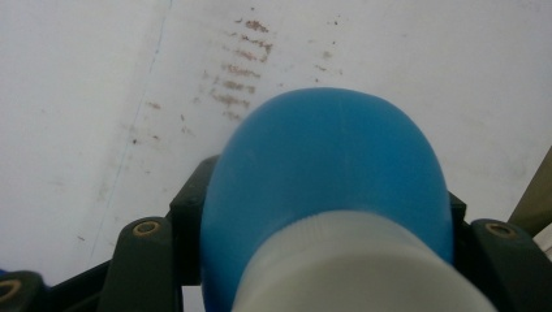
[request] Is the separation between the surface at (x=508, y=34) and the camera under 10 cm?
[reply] no
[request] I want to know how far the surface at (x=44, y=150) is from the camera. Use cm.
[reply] 21.1 cm
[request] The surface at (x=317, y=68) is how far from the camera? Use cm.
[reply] 20.1 cm
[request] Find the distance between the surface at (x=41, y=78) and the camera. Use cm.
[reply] 20.3 cm
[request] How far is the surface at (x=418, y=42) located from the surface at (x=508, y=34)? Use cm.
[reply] 6.4 cm
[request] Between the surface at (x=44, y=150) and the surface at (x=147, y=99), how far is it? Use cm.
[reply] 8.9 cm
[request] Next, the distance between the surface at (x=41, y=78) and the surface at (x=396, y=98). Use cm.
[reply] 25.8 cm
